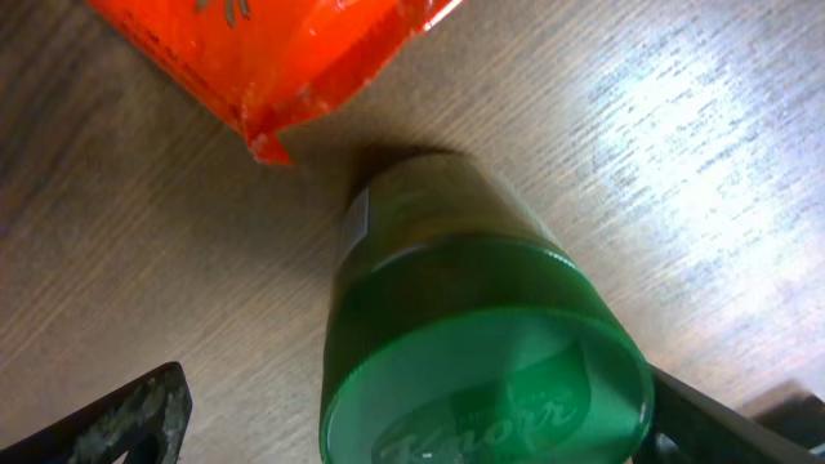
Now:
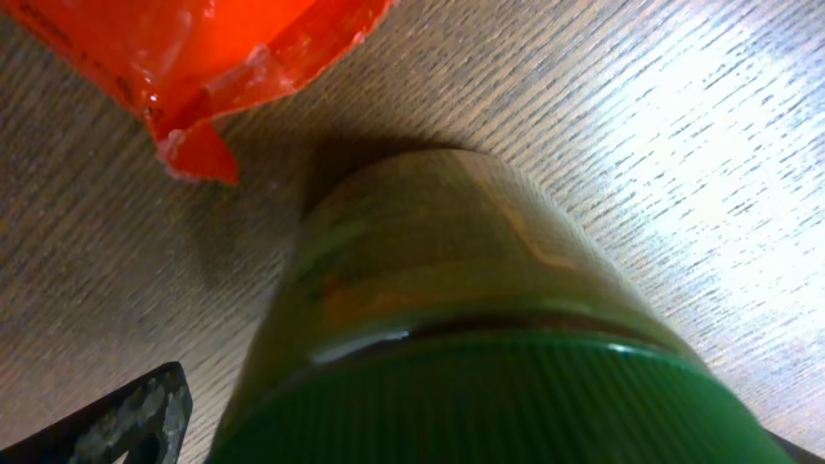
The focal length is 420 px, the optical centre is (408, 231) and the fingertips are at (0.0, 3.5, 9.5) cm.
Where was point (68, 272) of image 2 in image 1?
[158, 232]
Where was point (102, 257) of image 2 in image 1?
[183, 220]
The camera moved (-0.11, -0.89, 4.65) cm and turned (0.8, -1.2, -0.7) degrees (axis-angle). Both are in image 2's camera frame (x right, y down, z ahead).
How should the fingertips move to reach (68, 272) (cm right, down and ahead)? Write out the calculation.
In image 1: (158, 232)
Lens distortion: small
Without the rotation = (158, 232) rotated by (-0.8, 1.2, 0.7) degrees = (170, 235)
Shift in x = 170 - 68 = 102 px
Pixels from centre = 170 - 408 = -238 px
Depth = (focal length * move right - pixels from centre * move ahead) / shift = (420 * (-0.11) - (-238) * 4.65) / 102 = (-46.2 - (-1106.7)) / 102 = 1060.5 / 102 = 10.4 cm
Right of the camera = (x - centre x) * depth / focal length = (68 - 408) * 10.4 / 420 = -8.4 cm
Down from the camera = (y - centre y) * depth / focal length = (272 - 231) * 10.4 / 420 = 1.0 cm
From the fingertips = (right, down, depth) - fingertips = (-8.4, 1.0, 10.4) - (0.0, 3.5, 9.5) = (-8.4, -2.5, 0.9) cm
Between the fingers? no
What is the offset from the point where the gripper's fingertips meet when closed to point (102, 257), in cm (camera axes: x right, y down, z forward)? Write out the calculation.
In image 1: (183, 220)
Lens distortion: small
Without the rotation = (183, 220) rotated by (-0.8, 1.2, 0.7) degrees = (194, 223)
Shift in x = 194 - 102 = 92 px
Pixels from centre = 194 - 408 = -214 px
Depth = (focal length * move right - pixels from centre * move ahead) / shift = (420 * (-0.11) - (-214) * 4.65) / 92 = (-46.2 - (-995.1)) / 92 = 948.9 / 92 = 10.3 cm
Right of the camera = (x - centre x) * depth / focal length = (102 - 408) * 10.3 / 420 = -7.5 cm
Down from the camera = (y - centre y) * depth / focal length = (257 - 231) * 10.3 / 420 = 0.6 cm
From the fingertips = (right, down, depth) - fingertips = (-7.5, 0.6, 10.3) - (0.0, 3.5, 9.5) = (-7.5, -2.9, 0.8) cm
Between the fingers? no
